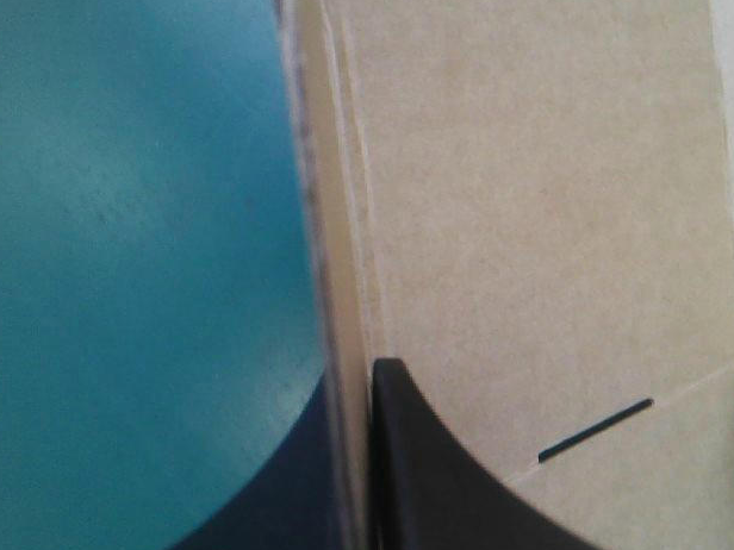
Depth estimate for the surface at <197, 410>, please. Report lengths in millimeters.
Close to 310 mm.
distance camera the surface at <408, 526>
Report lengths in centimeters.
It's roughly 6.6 cm from the lens.
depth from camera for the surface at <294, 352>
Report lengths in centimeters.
29.6 cm, roughly.
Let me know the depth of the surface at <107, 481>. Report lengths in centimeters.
That's 32.6 cm.
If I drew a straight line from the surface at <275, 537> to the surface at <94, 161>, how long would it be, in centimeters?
Straight line: 28.2 cm.
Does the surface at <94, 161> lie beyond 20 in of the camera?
no
